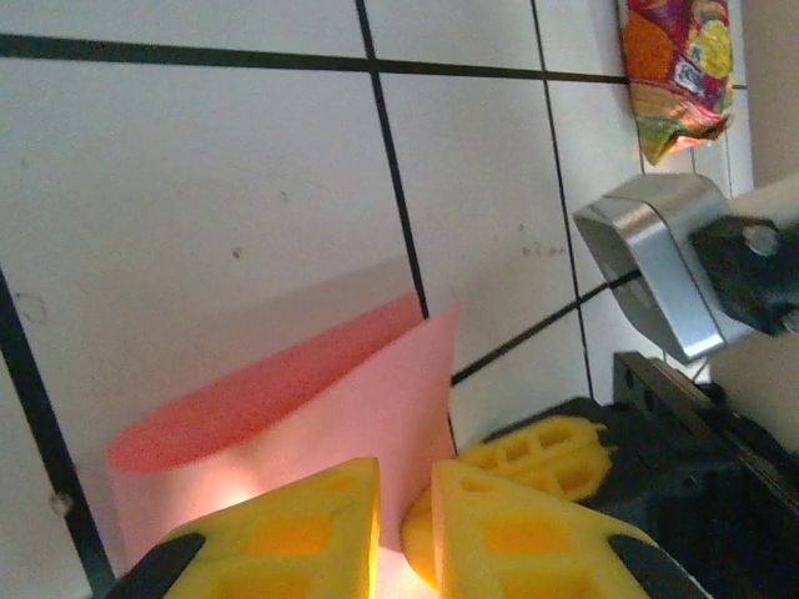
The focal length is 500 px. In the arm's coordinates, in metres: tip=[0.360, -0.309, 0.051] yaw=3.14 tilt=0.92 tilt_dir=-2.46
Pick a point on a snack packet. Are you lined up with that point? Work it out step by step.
Snack packet: pixel (678, 46)
Spot straight below the gripper: (290, 448)
Offset right in the image ≈ 0.205 m
Offset up in the image ≈ 0.173 m
Image right, in the arm's axes = (cos(yaw), sin(yaw)) = (cos(3.14), sin(3.14)) = (-1.000, 0.002)
Image up, in the arm's axes = (-sin(yaw), cos(yaw)) = (-0.002, -1.000)
Move = offset right · image right + offset up · image up = 0.205 · (-1.000, 0.002) + 0.173 · (-0.002, -1.000) = (-0.205, -0.173) m
New position = tip + move = (0.360, -0.309) + (-0.205, -0.173) = (0.155, -0.482) m
Length of the move = √((-0.205)² + (-0.173)²) = 0.268 m
Lined up (within 0.02 m)? 0.268 ≥ 0.02, so no
